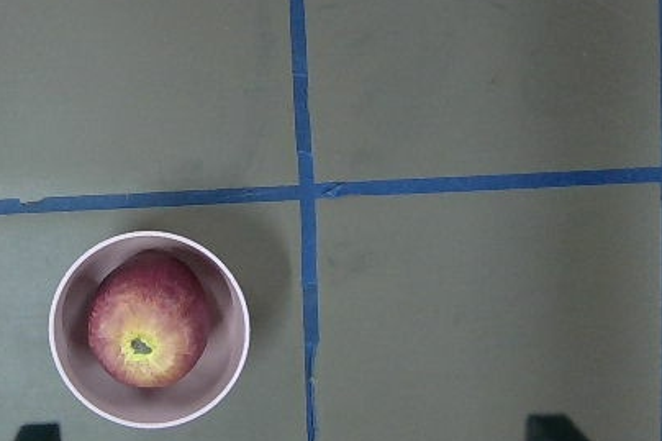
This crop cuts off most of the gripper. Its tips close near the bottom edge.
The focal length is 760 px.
The Euclidean distance from the gripper fingertips to the apple is 28 cm.
Measured left/right from the fingertips, the bowl at <140, 407> sits 7 cm left.
Measured along the approach axis, the fingertips are short of the bowl at <140, 407> by 30 cm.
